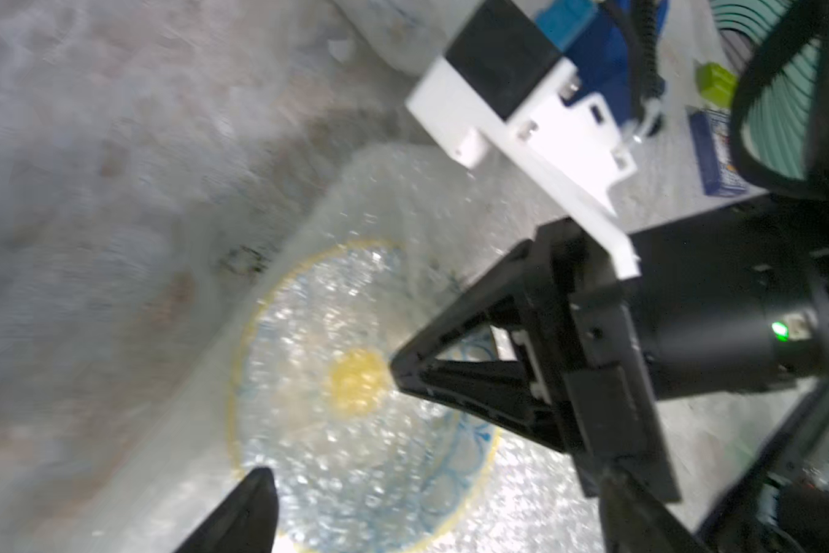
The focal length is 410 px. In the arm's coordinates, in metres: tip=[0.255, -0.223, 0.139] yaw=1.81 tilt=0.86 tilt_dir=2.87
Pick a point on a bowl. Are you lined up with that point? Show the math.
Bowl: pixel (340, 431)
Where the gripper would land, going straight down: (331, 423)
Gap right in the image ≈ 0.004 m
Gap up in the image ≈ -0.003 m
Image right, in the arm's axes = (cos(yaw), sin(yaw)) = (cos(1.81), sin(1.81)) = (-0.237, 0.972)
Image up, in the arm's axes = (-sin(yaw), cos(yaw)) = (-0.972, -0.237)
Move = gap right × image right + gap up × image up = 0.004 × (-0.237, 0.972) + (-0.003) × (-0.972, -0.237) = (0.002, 0.005) m
Target = tip + move = (0.255, -0.223) + (0.002, 0.005) = (0.257, -0.218) m
Distance to move = √(0.002² + 0.005²) = 0.005 m
Lined up (within 0.02 m)? 0.005 < 0.02, so yes
